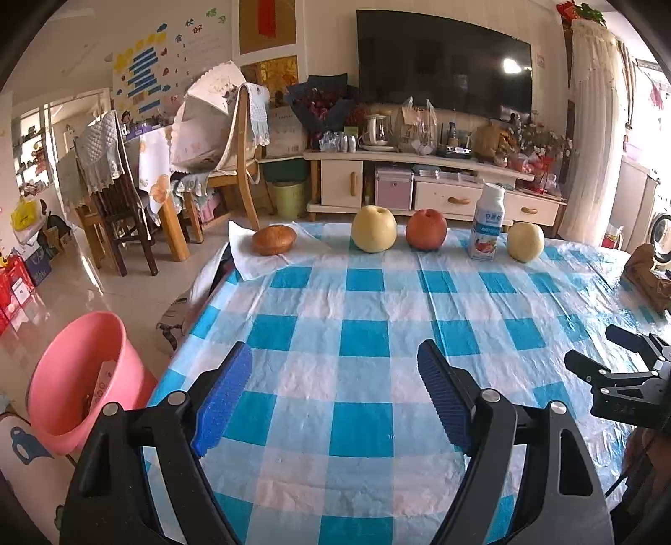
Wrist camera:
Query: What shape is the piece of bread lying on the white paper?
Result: The bread is oval.
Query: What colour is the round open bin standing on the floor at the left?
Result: The bin is pink.
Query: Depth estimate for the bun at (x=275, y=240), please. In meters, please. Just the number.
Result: 0.423
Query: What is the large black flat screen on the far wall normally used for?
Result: Watching programmes and films
